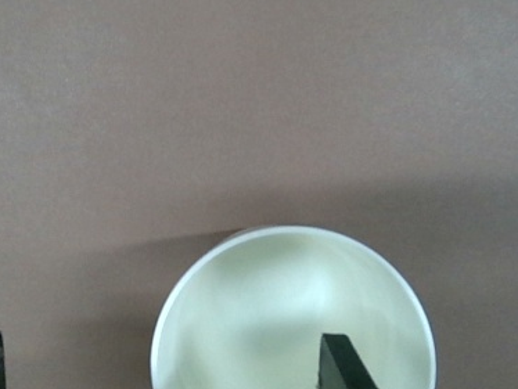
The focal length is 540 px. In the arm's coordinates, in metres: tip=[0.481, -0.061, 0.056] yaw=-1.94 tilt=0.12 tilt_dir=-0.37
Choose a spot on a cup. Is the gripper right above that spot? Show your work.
Cup: pixel (244, 317)
Where the gripper would land: (161, 363)
Error right in the picture ~ 0.031 m
Error up in the picture ~ -0.003 m
Picture right, in the arm's axes = (cos(yaw), sin(yaw)) = (cos(-1.94), sin(-1.94)) = (-0.361, -0.933)
Picture up, in the arm's axes = (-sin(yaw), cos(yaw)) = (0.933, -0.361)
Move = error right * picture right + error up * picture up = 0.031 * (-0.361, -0.933) + (-0.003) * (0.933, -0.361) = (-0.014, -0.028) m
Target = tip + move = (0.481, -0.061) + (-0.014, -0.028) = (0.467, -0.089) m
Length of the move = sqrt((-0.014)**2 + (-0.028)**2) = 0.031 m
Lined up (within 0.02 m)? 0.031 >= 0.02, so no
